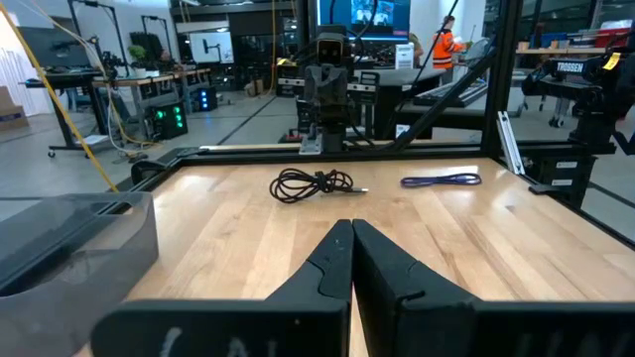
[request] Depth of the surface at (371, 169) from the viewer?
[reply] The z-distance from the camera to the surface at (371, 169) is 69.1 centimeters.
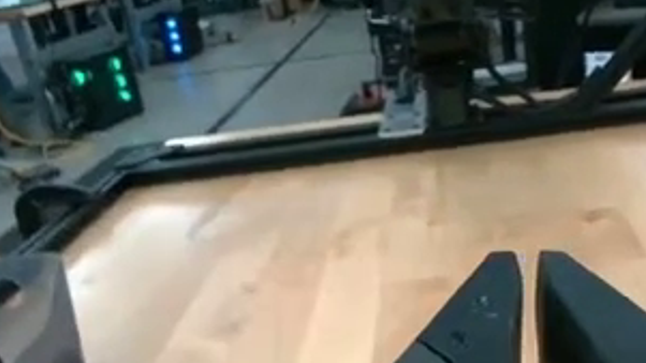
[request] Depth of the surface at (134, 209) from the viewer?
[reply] The z-distance from the camera to the surface at (134, 209) is 74.3 centimeters.
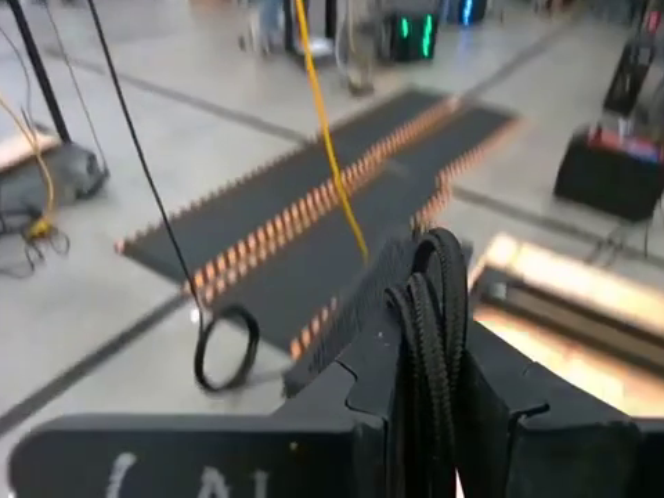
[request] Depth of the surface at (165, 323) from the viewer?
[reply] The z-distance from the camera to the surface at (165, 323) is 173.8 centimeters.
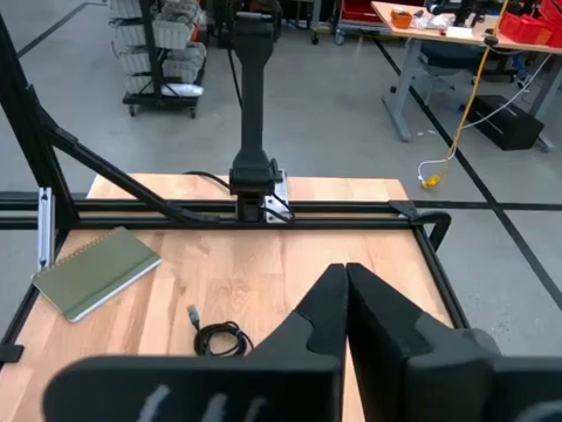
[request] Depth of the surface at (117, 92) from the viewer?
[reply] The z-distance from the camera to the surface at (117, 92) is 301.9 centimeters.
